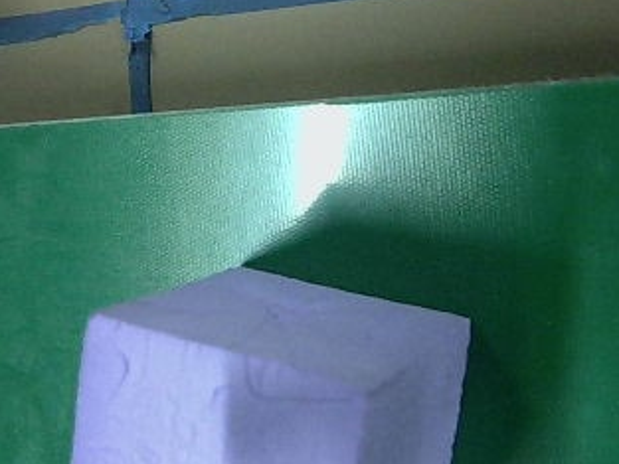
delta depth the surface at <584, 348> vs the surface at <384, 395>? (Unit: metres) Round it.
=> 0.03
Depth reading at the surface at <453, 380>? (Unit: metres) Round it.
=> 0.20
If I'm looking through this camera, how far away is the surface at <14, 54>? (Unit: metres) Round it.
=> 0.33
